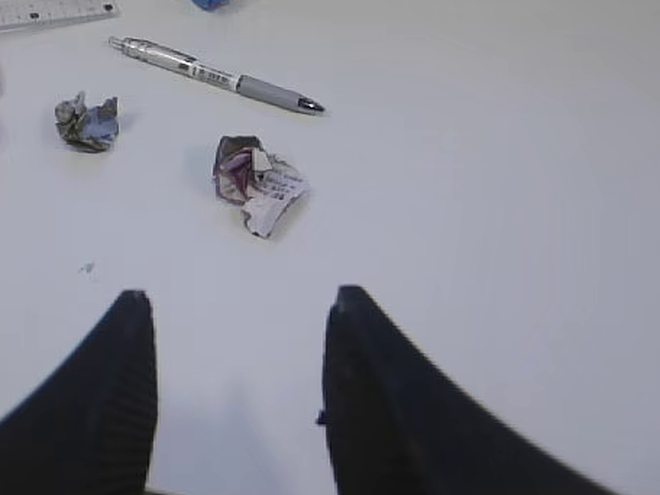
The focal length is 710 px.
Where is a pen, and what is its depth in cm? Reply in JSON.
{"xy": [164, 57], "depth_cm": 45.5}
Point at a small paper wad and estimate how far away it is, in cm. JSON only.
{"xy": [255, 180], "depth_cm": 38.9}
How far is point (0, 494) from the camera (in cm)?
6.4
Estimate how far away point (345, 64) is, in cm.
46.3
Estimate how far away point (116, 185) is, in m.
0.404
